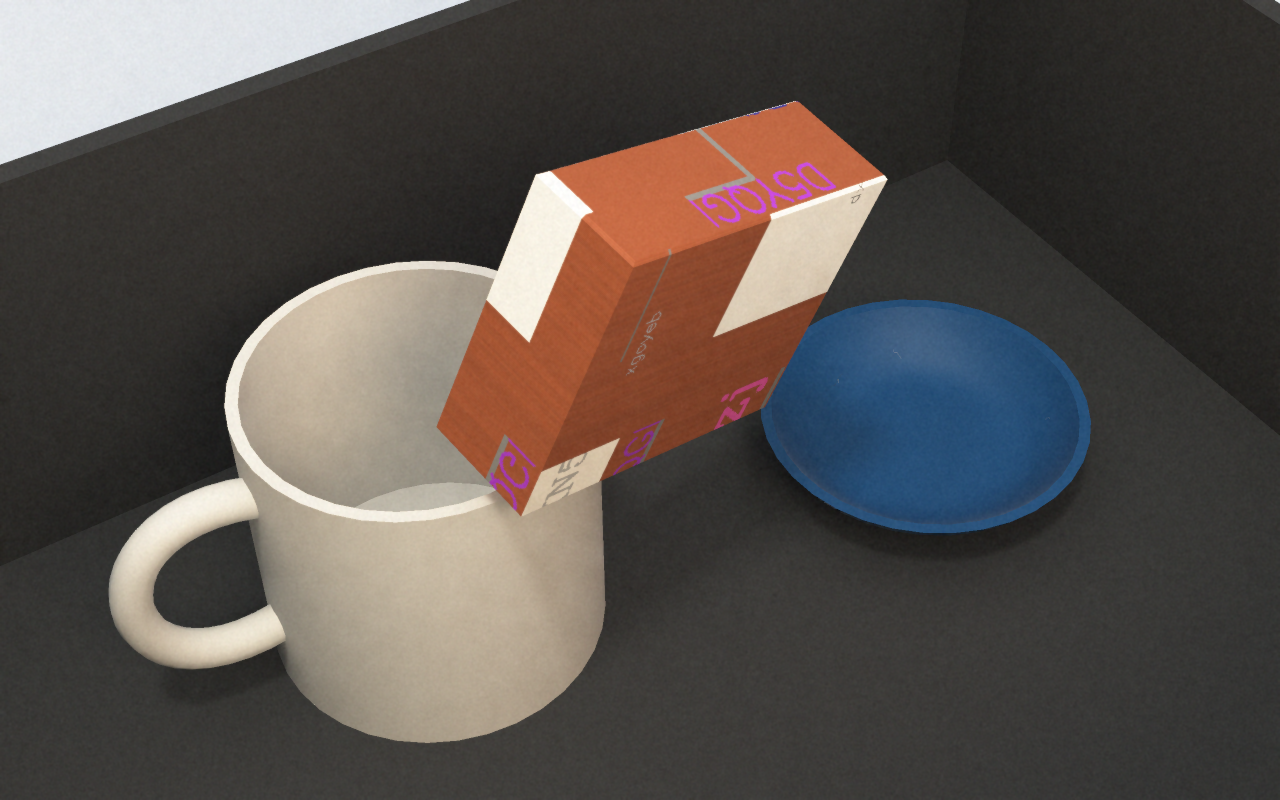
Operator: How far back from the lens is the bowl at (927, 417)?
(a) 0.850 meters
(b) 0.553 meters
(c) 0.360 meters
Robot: b
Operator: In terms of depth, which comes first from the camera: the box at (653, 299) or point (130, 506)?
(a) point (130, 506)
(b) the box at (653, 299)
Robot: b
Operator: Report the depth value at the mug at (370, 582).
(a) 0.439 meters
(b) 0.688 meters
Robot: a
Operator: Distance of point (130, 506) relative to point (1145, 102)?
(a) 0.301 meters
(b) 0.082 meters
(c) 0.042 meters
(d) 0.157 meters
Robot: a
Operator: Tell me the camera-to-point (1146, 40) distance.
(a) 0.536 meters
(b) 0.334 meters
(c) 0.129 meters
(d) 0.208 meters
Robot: a
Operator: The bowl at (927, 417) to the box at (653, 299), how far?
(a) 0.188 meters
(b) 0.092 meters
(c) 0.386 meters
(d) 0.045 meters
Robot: a
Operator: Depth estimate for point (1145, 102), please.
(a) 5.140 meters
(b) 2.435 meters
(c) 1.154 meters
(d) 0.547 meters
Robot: d
